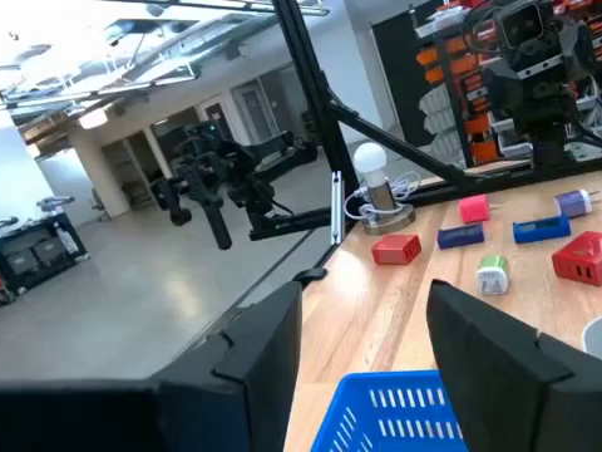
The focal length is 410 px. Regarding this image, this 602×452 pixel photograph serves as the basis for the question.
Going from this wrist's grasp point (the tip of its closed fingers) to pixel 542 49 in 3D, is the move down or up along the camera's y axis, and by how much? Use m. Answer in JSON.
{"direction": "up", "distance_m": 0.235}

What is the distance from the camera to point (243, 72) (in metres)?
4.998

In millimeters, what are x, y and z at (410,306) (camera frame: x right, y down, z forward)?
(125, 92, 454)

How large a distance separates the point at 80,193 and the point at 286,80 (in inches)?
107.61

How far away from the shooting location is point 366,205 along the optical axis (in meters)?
0.721

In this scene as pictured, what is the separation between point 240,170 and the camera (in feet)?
2.900

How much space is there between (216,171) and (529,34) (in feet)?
1.778

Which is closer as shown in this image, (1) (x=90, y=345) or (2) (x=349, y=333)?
(2) (x=349, y=333)

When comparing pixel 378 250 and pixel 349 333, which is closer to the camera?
pixel 349 333

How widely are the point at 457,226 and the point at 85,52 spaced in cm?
505.3

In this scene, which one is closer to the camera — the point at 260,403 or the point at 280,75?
the point at 260,403

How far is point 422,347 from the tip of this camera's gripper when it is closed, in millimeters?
307

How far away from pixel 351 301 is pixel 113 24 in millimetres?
4778

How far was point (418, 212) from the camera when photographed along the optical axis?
0.730m

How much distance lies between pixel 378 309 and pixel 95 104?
506.5 cm

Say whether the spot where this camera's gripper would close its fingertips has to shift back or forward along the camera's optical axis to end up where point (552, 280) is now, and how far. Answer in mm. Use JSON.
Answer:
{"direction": "forward", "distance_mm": 291}

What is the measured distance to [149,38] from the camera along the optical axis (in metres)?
4.629

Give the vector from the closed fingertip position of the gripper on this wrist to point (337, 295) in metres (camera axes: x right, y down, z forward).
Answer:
(0.034, 0.075, 0.439)

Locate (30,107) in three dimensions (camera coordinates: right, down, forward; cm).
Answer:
(-285.1, -125.3, 445.3)

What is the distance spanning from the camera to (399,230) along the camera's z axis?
0.680 metres

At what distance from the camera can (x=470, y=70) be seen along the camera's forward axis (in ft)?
7.828

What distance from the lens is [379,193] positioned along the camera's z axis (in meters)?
0.697

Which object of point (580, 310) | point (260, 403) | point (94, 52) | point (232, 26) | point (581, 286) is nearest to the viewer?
point (260, 403)

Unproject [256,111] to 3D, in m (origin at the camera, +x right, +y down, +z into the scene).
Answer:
(-0.540, -1.416, 5.077)

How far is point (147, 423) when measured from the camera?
37mm

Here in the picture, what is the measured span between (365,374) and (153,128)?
5.099 meters

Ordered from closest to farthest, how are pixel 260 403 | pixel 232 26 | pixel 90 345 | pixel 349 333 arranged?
1. pixel 260 403
2. pixel 349 333
3. pixel 90 345
4. pixel 232 26
